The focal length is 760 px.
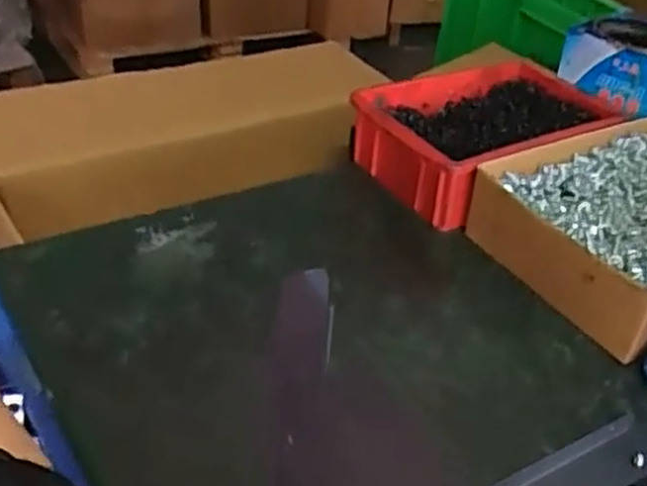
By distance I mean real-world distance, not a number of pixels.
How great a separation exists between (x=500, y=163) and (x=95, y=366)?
0.995 feet

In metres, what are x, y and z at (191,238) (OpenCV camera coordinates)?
(-0.089, -0.002, 0.534)

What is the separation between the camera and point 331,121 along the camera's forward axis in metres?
0.999

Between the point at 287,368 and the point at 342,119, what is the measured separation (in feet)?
1.988

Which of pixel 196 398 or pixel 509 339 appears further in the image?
pixel 509 339

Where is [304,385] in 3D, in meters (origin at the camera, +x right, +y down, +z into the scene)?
(-0.010, 0.082, 0.426)

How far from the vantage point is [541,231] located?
0.478 m

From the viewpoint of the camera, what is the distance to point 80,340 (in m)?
0.446

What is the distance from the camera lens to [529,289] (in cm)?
50.4

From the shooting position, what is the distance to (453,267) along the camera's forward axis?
0.526m

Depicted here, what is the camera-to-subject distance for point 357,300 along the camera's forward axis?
48.6 cm

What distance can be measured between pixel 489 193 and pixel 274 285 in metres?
0.161

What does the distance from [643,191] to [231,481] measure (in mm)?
381

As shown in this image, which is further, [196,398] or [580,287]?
[580,287]

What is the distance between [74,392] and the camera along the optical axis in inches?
16.02

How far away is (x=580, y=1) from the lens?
1044mm

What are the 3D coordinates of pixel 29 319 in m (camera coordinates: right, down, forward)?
(-0.172, 0.047, 0.459)

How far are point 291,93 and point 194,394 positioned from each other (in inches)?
27.40

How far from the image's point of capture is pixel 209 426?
39.8cm

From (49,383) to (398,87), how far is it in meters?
0.359
